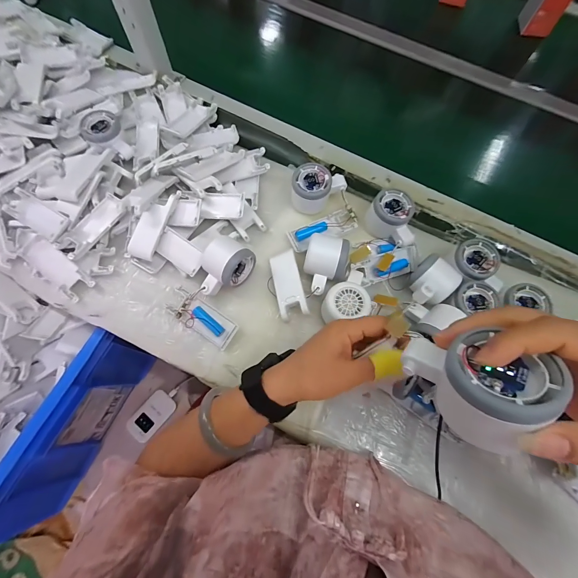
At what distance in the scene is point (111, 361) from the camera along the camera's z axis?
521mm

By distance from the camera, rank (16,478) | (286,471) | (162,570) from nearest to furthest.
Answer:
(162,570) < (286,471) < (16,478)

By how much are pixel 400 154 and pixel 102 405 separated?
1267 millimetres

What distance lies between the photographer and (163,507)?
0.850 feet

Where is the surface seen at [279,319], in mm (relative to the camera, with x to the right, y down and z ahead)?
(-13, 41, 414)

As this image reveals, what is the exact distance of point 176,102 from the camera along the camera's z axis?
1.727ft

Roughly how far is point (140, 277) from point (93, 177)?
0.158 metres

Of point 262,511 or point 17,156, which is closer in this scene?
point 262,511

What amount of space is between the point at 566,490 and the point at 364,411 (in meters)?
0.255

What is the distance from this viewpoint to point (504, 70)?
768 millimetres

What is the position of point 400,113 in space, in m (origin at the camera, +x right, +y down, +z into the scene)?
(0.420, -0.663, 1.142)

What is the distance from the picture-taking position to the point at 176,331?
1.344 ft

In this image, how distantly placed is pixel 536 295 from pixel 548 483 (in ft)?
0.754

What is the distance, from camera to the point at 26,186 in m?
0.441

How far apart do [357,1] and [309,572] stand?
1.231 m

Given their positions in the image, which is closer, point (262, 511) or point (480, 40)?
point (262, 511)

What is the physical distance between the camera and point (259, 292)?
0.432 meters

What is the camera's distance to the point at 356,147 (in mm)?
1282

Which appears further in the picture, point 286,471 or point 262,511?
point 286,471

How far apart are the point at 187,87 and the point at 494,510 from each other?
780mm

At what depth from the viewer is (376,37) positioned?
0.744 m

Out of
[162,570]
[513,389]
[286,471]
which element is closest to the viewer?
[513,389]

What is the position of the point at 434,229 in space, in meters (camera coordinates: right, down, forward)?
(0.234, -0.096, 0.486)
